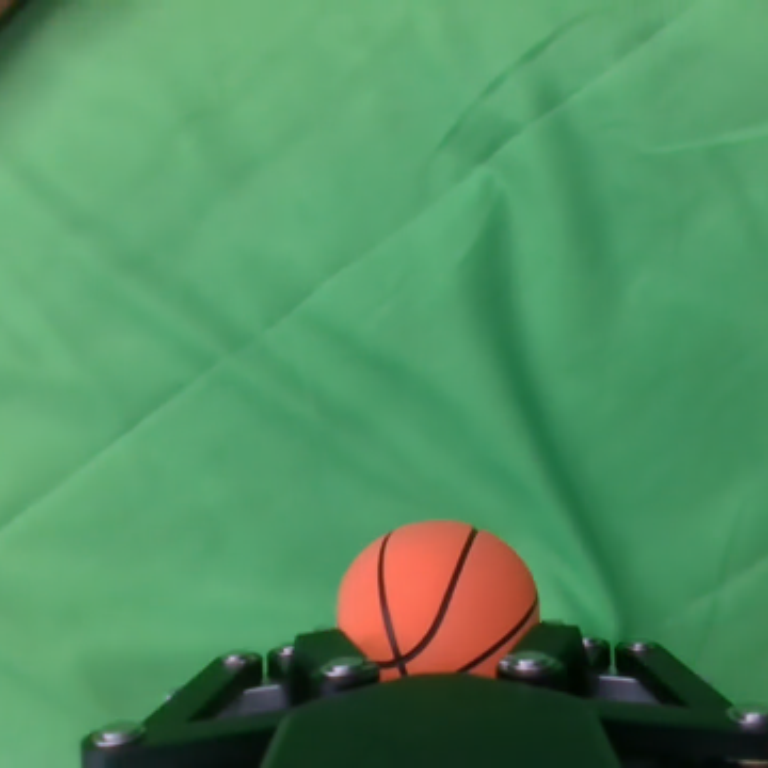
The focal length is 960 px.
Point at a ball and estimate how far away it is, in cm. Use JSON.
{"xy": [436, 587], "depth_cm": 15.7}
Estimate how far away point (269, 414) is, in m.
0.37
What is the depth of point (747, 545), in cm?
35.1
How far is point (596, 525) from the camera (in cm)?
35.8
